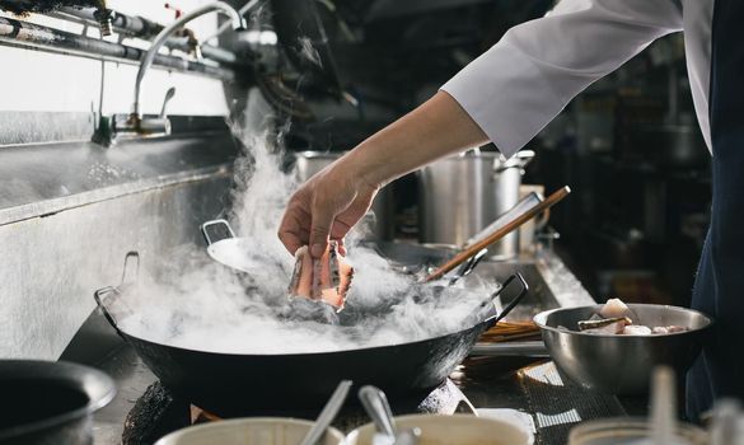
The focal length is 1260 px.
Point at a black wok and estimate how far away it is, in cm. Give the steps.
Location: (304, 371)
Opposite edges: (155, 371), (525, 291)
Span in pixels = √((525 - 155)² + (371 - 291)²) = 379 px
Actual span ≈ 47.9 cm
Depth = focal length × actual span / span in pixels = 1260 × 47.9 / 379 = 159.2 cm
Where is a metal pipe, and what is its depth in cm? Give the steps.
Location: (146, 31)
Opposite edges: (50, 13), (235, 59)
Span in pixels = √((235 - 50)² + (59 - 13)²) = 191 px
Actual span ≈ 36.9 cm
Depth = focal length × actual span / span in pixels = 1260 × 36.9 / 191 = 243.4 cm
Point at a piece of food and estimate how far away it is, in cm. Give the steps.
Location: (322, 276)
Opposite edges: (295, 267), (350, 285)
Span in pixels = √((350 - 295)² + (285 - 267)²) = 58 px
Actual span ≈ 8.3 cm
Depth = focal length × actual span / span in pixels = 1260 × 8.3 / 58 = 180.3 cm
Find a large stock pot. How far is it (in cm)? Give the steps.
Location: (469, 197)
Opposite edges: (420, 229), (533, 155)
Span in pixels = √((533 - 420)² + (229 - 155)²) = 135 px
Actual span ≈ 31.9 cm
Depth = focal length × actual span / span in pixels = 1260 × 31.9 / 135 = 297.7 cm
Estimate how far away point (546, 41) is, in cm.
182.0
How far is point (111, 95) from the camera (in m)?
2.450
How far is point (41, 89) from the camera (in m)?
2.123
